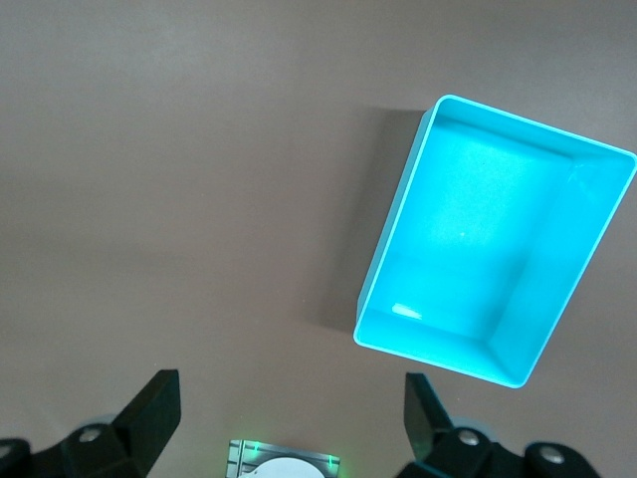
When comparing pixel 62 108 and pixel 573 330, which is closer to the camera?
pixel 62 108

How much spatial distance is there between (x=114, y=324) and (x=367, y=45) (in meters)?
0.566

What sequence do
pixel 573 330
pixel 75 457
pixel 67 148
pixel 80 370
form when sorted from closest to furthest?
pixel 75 457
pixel 67 148
pixel 573 330
pixel 80 370

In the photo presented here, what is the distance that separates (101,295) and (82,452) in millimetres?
583

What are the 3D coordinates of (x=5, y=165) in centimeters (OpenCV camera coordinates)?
(-45.9, -10.9, 55.5)

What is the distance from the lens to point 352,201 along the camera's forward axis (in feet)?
1.811

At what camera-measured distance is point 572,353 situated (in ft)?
1.972

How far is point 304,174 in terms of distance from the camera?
54.4 cm

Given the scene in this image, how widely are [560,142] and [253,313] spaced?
0.482 m

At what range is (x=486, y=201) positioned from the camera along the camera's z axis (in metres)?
0.543

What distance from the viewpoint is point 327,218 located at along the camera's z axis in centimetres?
56.0

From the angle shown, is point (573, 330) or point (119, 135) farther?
point (573, 330)

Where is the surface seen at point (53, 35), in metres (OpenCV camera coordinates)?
(-0.355, -0.272, 0.507)

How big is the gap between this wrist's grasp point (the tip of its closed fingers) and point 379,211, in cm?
41.4

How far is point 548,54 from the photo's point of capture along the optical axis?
492 millimetres

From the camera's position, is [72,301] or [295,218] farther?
[72,301]

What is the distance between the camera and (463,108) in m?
0.438

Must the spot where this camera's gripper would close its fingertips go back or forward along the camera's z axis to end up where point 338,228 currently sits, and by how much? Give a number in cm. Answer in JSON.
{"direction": "forward", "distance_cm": 39.9}

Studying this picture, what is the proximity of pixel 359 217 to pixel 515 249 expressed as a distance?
23.1 centimetres

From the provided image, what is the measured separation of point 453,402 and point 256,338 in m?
0.342

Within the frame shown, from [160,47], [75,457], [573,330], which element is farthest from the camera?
[573,330]

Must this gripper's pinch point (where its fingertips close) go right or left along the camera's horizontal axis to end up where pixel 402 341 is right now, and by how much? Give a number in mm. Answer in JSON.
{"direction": "right", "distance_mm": 123}

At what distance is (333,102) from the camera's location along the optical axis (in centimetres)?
51.7

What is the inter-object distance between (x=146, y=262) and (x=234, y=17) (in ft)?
1.212

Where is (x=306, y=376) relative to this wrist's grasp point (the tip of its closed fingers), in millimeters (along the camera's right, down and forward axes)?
(-14, 164, 467)

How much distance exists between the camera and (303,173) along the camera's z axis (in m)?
0.544

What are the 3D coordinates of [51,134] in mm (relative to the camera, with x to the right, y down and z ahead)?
(-383, -150, 541)
